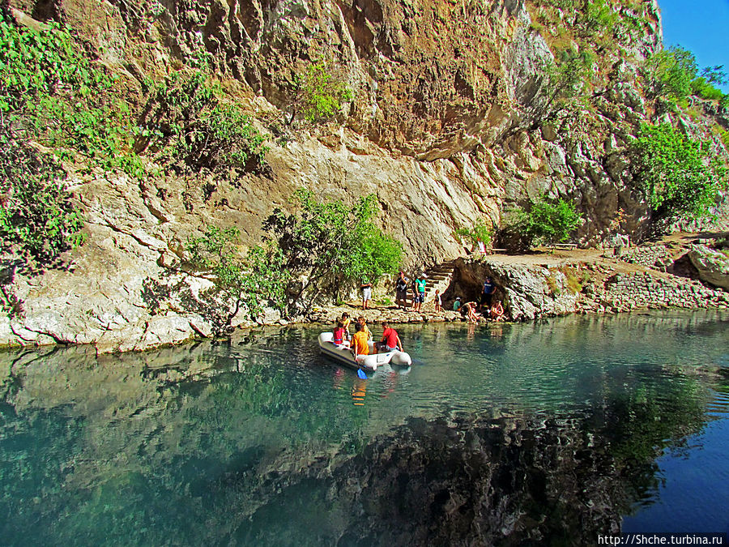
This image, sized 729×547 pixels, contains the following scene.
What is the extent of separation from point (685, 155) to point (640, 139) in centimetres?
341

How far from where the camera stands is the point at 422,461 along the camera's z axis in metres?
6.49

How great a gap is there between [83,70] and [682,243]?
34.6m

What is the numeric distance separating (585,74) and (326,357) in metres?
28.8

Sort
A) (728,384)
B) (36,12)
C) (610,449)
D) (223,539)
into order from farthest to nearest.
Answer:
(36,12), (728,384), (610,449), (223,539)

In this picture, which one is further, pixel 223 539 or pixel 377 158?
pixel 377 158

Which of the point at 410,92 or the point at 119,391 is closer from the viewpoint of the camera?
the point at 119,391

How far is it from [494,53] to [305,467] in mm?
24336

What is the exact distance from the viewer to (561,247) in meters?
28.4

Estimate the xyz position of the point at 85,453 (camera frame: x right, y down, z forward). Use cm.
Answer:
(-443, 286, 670)

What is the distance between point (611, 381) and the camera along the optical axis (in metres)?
10.4

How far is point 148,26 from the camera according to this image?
15859 mm

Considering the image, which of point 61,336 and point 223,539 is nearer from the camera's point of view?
point 223,539

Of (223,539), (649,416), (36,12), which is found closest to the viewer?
(223,539)

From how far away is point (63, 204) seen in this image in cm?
1305

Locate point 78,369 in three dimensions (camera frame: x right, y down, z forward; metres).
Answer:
(-7.03, 2.37, 10.35)

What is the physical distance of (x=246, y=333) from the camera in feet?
48.4

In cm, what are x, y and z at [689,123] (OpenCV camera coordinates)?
(2842, -1309, 3684)

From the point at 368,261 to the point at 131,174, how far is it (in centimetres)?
942

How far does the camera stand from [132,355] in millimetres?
11836

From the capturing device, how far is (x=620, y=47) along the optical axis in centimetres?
3578

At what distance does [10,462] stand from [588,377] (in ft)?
38.9

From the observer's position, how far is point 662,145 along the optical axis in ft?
95.6
